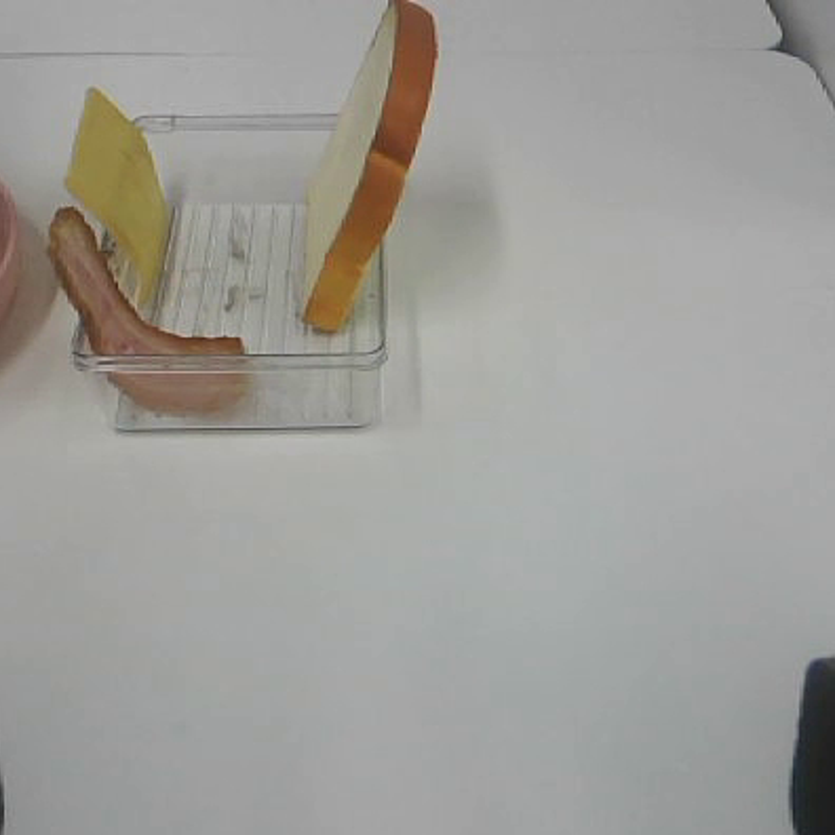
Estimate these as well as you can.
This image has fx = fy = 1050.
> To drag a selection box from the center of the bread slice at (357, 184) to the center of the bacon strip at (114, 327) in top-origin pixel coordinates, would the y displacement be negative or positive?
positive
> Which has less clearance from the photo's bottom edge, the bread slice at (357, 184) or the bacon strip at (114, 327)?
the bacon strip
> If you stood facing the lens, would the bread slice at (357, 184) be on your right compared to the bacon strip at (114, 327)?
no
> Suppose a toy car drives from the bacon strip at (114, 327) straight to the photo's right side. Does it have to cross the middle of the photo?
yes
